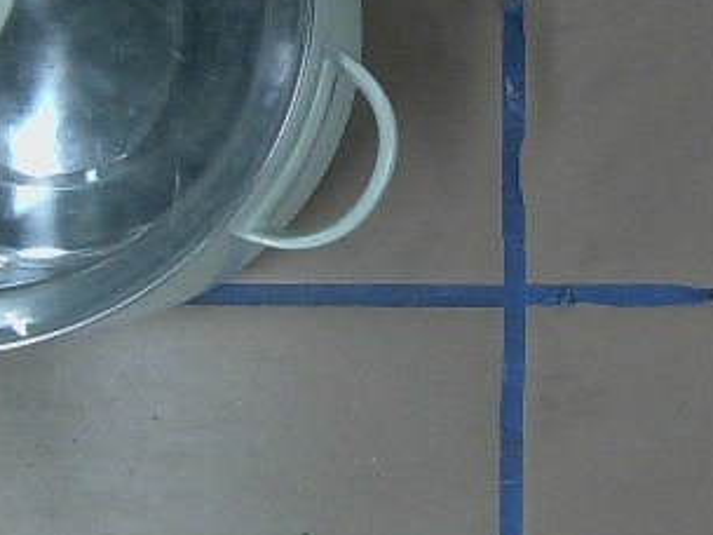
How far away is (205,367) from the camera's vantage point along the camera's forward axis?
0.50 metres

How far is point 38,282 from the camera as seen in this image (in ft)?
1.25

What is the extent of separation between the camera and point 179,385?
1.661ft

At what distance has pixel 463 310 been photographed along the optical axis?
0.49 meters

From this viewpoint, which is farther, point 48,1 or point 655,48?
point 655,48

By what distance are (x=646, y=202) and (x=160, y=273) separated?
0.736 ft

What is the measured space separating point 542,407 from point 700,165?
0.13m

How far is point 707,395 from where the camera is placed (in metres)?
0.48

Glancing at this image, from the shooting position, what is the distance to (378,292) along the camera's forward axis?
0.49 meters

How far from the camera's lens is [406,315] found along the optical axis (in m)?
0.49

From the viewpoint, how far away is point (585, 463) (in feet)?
1.61

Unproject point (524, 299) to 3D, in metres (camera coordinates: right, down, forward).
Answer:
(0.075, 0.014, 0.487)

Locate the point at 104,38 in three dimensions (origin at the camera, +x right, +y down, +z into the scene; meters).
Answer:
(-0.095, -0.087, 0.425)

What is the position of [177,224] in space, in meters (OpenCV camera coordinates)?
(-0.060, -0.015, 0.373)

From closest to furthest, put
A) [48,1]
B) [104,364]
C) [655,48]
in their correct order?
1. [48,1]
2. [655,48]
3. [104,364]

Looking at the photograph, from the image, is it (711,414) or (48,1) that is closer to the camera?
(48,1)

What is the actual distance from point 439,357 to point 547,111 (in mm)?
121

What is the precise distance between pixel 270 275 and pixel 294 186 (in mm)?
104

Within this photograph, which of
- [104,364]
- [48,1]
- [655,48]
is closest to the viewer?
[48,1]

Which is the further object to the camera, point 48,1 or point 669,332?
point 669,332

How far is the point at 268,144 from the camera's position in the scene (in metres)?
0.36

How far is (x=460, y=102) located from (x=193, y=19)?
0.12 m

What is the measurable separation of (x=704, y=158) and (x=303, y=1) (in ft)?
0.70
